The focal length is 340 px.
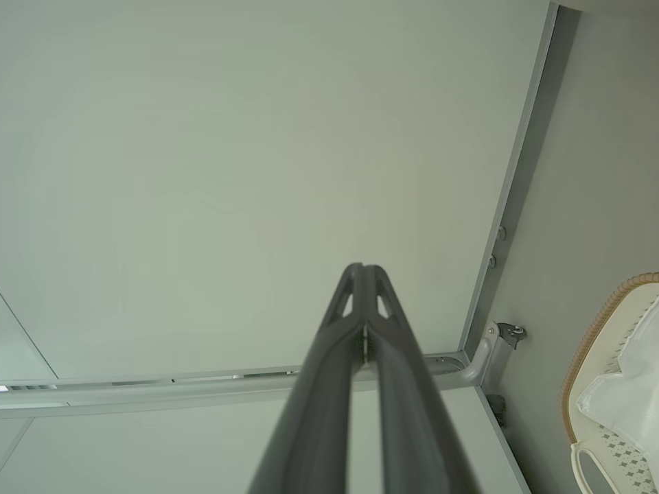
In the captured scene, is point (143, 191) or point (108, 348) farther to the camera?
point (108, 348)

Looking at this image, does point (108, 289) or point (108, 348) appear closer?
point (108, 289)

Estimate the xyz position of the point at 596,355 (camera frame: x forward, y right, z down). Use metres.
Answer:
(0.415, 0.354, 0.145)

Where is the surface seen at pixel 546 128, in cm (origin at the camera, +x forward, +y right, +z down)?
(67.2, 46.0, -25.1)

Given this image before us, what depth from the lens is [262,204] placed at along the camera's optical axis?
730 mm

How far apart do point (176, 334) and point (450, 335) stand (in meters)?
0.76

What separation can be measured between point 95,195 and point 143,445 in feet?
1.84

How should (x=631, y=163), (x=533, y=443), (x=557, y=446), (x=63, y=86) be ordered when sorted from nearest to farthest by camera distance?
(x=631, y=163)
(x=63, y=86)
(x=557, y=446)
(x=533, y=443)

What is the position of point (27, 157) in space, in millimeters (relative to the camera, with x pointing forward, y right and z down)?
(649, -568, -169)

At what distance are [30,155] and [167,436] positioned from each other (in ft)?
2.16

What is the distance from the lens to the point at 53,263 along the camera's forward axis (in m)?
0.77

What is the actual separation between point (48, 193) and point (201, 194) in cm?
29.6

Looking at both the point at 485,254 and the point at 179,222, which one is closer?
the point at 179,222

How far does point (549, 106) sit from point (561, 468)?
763mm

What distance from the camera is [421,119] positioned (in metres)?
0.65

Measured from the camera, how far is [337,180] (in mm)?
709

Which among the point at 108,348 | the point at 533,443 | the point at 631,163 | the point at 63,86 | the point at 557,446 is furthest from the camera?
the point at 108,348

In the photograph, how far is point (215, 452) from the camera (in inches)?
30.13

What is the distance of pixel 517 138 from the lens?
0.67 m

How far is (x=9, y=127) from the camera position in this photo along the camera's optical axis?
0.62 meters

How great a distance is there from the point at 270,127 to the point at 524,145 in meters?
0.55

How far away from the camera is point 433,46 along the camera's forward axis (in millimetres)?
580

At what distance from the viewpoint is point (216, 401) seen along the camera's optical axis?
2.857 feet
